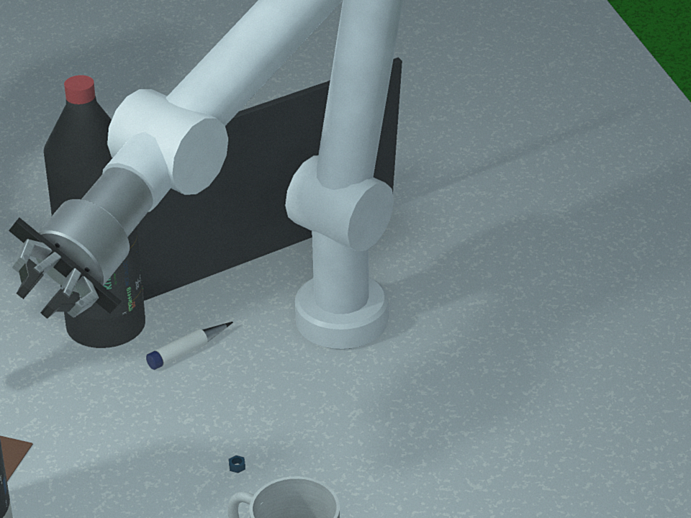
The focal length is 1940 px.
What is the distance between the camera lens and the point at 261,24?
1.848 metres

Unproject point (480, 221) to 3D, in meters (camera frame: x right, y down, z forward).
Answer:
(0.159, -0.045, 2.293)

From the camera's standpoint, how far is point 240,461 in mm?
1960

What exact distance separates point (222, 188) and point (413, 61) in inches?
21.11

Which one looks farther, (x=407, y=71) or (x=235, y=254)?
(x=407, y=71)

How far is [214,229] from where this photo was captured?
2.169 meters

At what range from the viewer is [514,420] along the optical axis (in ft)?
6.594

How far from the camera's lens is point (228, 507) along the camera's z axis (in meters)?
1.825

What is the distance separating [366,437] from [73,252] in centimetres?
42.0

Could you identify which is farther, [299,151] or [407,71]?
[407,71]

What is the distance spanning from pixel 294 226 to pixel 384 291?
166 mm

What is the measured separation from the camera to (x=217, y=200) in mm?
2144

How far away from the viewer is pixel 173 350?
82.00 inches

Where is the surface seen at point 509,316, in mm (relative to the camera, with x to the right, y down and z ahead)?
(181, 64, 2148)

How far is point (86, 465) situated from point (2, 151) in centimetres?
59.9

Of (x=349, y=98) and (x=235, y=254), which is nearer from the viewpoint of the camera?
(x=349, y=98)

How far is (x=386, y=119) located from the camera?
2.216 m
